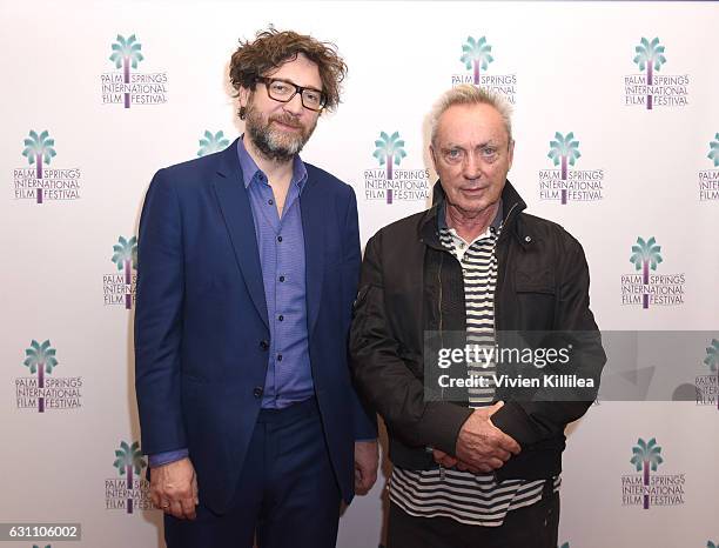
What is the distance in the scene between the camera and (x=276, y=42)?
6.06ft

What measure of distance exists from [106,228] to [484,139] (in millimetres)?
1524

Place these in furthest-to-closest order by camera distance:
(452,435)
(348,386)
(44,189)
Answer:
(44,189), (348,386), (452,435)

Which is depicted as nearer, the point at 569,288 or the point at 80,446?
the point at 569,288

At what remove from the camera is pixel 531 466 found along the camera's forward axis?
167 cm

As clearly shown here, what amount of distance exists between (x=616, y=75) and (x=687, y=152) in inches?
16.1

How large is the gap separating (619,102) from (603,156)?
21 cm

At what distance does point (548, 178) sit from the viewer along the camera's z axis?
251 centimetres

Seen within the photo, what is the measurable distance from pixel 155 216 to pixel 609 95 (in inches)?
69.4

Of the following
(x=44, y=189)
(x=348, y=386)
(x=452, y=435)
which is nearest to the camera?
(x=452, y=435)

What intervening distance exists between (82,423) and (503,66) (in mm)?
2128

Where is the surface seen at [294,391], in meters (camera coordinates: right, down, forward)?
(-0.18, 0.32, 1.79)

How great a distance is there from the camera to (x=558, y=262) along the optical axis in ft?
5.56

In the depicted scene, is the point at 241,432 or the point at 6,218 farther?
the point at 6,218

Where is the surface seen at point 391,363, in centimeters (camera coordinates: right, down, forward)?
(8, 23, 168)

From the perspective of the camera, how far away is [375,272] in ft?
5.88

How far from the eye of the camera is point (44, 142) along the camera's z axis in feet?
8.00

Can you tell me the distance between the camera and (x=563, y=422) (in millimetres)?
1632

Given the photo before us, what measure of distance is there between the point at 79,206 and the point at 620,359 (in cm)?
219

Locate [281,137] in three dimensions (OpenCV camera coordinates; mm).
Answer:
(-220, -385, 1821)

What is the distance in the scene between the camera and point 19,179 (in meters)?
2.45

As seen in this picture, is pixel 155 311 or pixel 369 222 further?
pixel 369 222

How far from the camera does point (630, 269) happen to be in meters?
2.54
